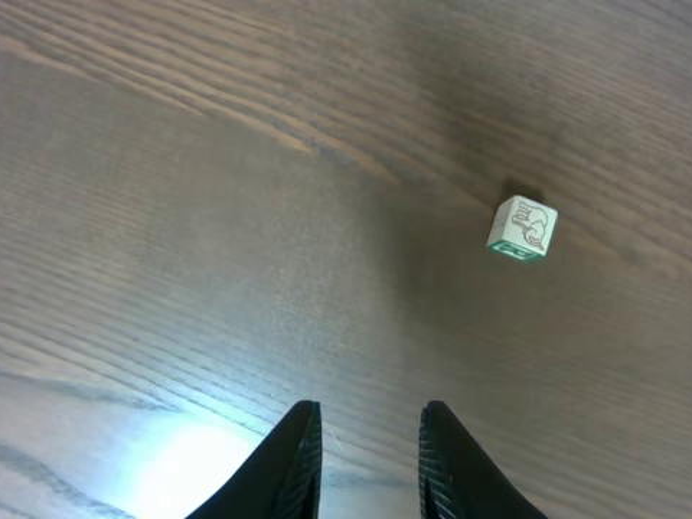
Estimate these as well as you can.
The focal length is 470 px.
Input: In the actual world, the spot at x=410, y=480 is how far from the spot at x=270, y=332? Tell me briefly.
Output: Somewhere around 12.7 cm.
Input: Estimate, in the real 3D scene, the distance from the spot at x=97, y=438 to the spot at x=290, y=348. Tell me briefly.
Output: Roughly 12.5 cm.
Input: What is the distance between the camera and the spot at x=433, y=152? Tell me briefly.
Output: Depth: 32.0 cm.
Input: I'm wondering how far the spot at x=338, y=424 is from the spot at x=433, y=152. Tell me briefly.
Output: Looks like 19.0 cm.
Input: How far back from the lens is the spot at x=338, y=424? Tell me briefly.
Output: Depth: 29.1 cm.
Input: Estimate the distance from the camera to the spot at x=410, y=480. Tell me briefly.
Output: It's 28.8 cm away.
